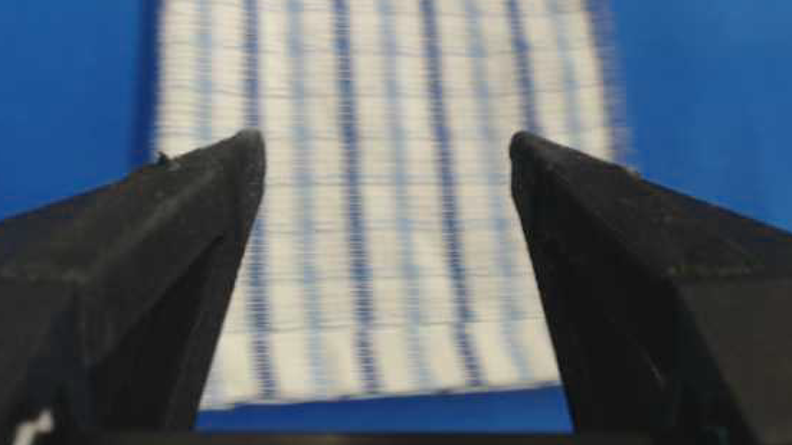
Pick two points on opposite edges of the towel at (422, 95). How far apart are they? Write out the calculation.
Real span ≈ 13.7 cm
Edge pixels: (159, 95), (614, 95)
Apparent span = 614 - 159 = 455 px
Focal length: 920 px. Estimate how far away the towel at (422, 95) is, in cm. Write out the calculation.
Depth = focal length · real span / apparent span = 920 · 13.7 / 455 = 27.7 cm
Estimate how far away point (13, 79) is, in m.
0.25
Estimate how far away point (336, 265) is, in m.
0.25
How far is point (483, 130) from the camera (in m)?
0.27
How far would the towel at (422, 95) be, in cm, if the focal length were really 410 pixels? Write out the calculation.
Depth = focal length · real span / apparent span = 410 · 13.7 / 455 = 12.3 cm
